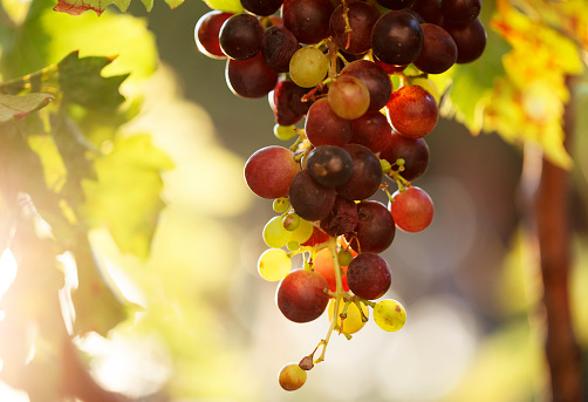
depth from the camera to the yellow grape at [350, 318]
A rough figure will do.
The camera sees the yellow grape at [350, 318] at a depth of 29 centimetres.

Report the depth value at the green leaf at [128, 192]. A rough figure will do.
The camera is separated from the green leaf at [128, 192] by 39 centimetres.

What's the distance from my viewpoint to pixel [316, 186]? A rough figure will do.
The depth of pixel [316, 186] is 27 centimetres.

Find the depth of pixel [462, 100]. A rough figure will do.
From the viewpoint of this photo, pixel [462, 100] is 39 centimetres away.

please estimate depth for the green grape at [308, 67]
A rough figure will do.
The depth at the green grape at [308, 67] is 28 centimetres.

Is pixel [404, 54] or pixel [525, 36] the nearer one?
Checking pixel [404, 54] against pixel [525, 36], the one with less depth is pixel [404, 54].

